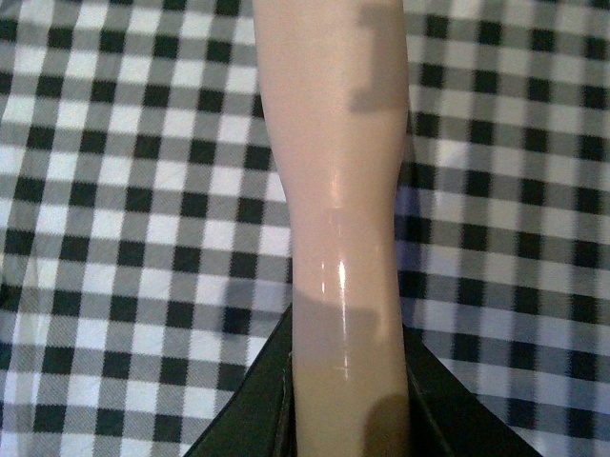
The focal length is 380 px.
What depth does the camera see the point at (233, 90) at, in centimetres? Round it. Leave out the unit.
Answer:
15
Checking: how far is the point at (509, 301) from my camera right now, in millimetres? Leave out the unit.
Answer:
142
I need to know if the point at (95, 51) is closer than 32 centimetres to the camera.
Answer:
Yes
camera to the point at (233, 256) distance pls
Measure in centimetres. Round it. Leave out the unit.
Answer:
14
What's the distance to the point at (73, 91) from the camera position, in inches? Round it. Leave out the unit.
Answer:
6
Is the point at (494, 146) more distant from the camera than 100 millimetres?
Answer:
Yes
